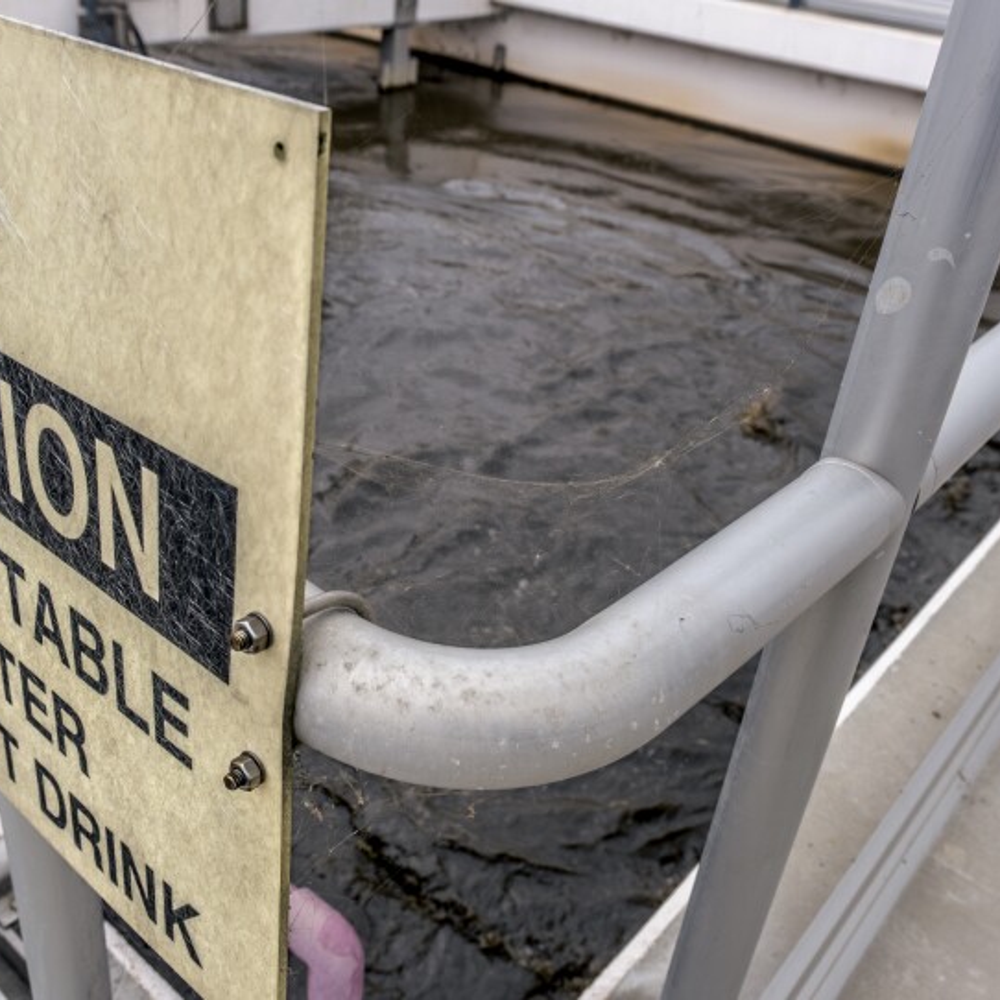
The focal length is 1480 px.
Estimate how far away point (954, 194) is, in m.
0.53
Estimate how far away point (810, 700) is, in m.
0.62
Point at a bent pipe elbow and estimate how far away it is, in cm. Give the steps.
Location: (595, 659)
Opposite edges: (329, 753), (904, 515)
Span in pixels = sqrt((904 - 329)^2 + (753 - 515)^2) = 622 px
Real span ≈ 18.7 cm
Distance = focal length * real span / span in pixels = 1480 * 18.7 / 622 = 44.5 cm
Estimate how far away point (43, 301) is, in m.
0.47
